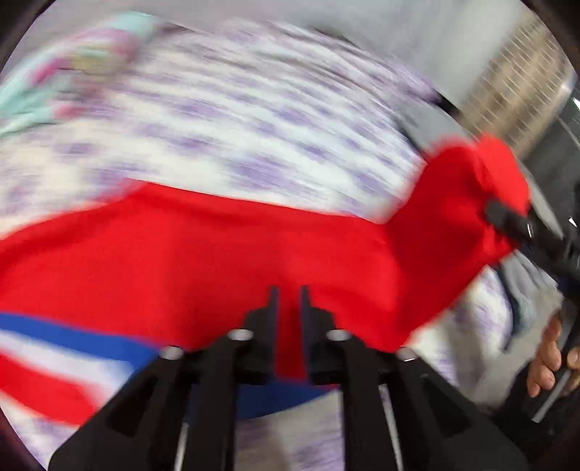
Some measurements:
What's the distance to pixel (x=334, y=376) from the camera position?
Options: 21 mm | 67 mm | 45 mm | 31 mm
67 mm

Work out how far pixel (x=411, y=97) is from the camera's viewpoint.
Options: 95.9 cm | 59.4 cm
59.4 cm

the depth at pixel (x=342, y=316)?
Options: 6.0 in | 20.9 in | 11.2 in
6.0 in

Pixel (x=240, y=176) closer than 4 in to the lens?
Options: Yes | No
No

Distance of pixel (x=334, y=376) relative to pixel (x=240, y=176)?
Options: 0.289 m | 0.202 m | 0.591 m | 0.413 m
0.202 m

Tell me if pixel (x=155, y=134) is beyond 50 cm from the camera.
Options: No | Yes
No

